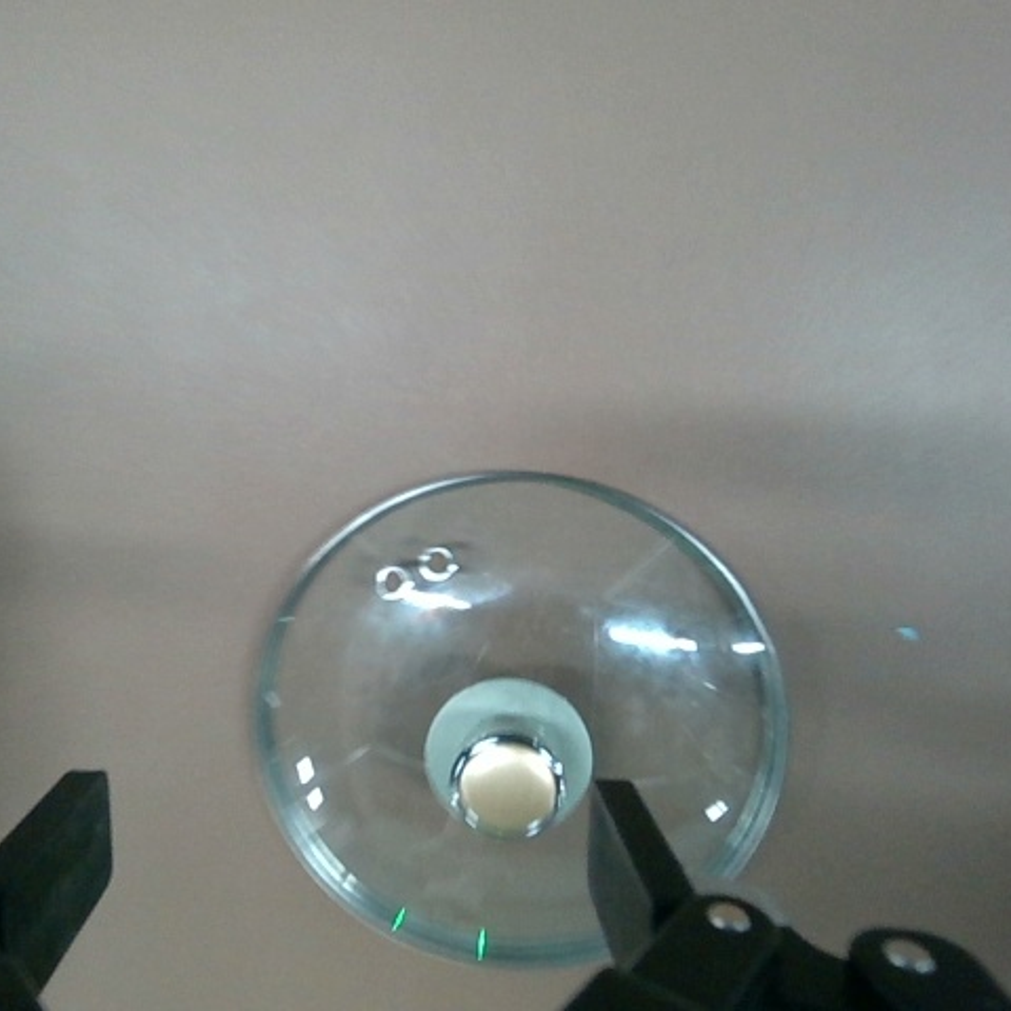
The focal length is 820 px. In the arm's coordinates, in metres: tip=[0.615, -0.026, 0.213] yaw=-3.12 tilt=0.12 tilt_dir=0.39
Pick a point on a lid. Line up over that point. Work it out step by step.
Lid: at (357, 675)
Going straight down, the gripper lands at: (433, 589)
Gap right in the image ≈ -0.037 m
Gap up in the image ≈ -0.041 m
Image right, in the arm's axes = (cos(yaw), sin(yaw)) = (cos(-3.12), sin(-3.12)) = (-1.000, -0.022)
Image up, in the arm's axes = (-sin(yaw), cos(yaw)) = (0.022, -1.000)
Move = gap right * image right + gap up * image up = -0.037 * (-1.000, -0.022) + (-0.041) * (0.022, -1.000) = (0.036, 0.042) m
Goal = tip + move = (0.615, -0.026) + (0.036, 0.042) = (0.651, 0.016) m
Length of the move = sqrt(0.036^2 + 0.042^2) = 0.055 m
Already lined up (within 0.02 m)? 0.055 >= 0.02, so no
